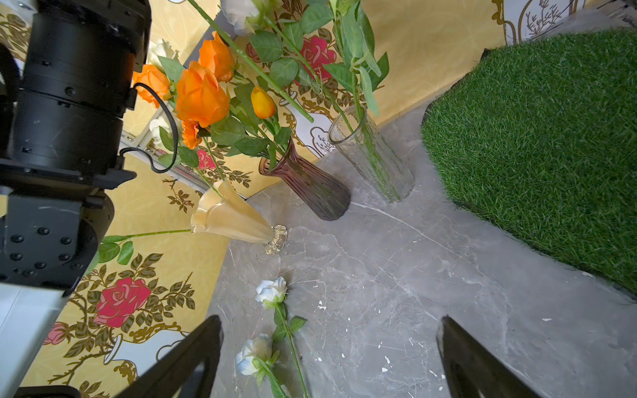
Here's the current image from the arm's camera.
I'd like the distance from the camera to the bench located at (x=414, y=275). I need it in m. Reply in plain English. The bench located at (x=414, y=275) is at a depth of 0.380 meters.
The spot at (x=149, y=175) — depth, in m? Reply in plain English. The camera sees the spot at (x=149, y=175) at a depth of 0.784 meters.
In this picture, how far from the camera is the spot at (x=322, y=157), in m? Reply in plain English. The range from the camera to the spot at (x=322, y=157) is 0.732 meters.
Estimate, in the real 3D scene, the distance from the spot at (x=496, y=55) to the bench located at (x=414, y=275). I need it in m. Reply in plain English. Taking depth into account, the spot at (x=496, y=55) and the bench located at (x=414, y=275) are 0.445 meters apart.
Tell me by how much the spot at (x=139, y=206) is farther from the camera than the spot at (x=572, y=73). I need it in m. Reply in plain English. With the spot at (x=572, y=73) set to zero depth, the spot at (x=139, y=206) sits at 0.391 meters.
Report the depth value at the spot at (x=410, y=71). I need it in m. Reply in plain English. Measured from the camera, the spot at (x=410, y=71) is 0.552 meters away.
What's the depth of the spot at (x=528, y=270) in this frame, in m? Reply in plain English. The distance between the lens and the spot at (x=528, y=270) is 0.293 meters.
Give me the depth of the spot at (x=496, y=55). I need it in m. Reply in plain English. The camera is separated from the spot at (x=496, y=55) by 0.452 meters.
